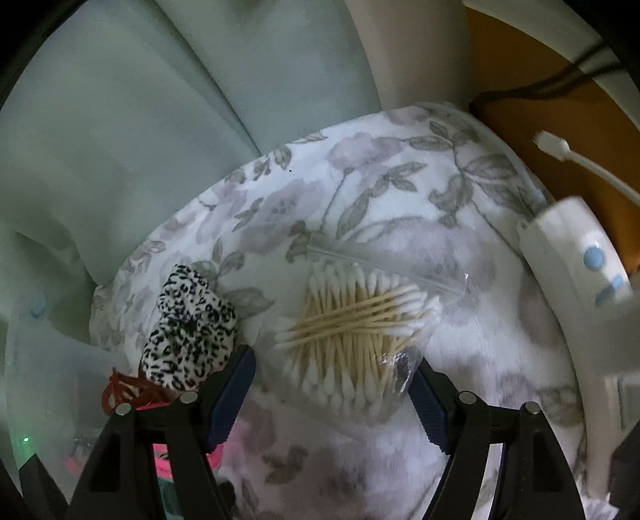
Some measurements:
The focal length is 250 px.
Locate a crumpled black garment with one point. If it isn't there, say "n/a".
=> n/a
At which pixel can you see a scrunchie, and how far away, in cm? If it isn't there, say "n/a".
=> (188, 332), 14.7 cm
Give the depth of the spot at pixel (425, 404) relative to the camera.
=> 8.1 cm
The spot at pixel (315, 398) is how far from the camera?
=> 12.1 cm
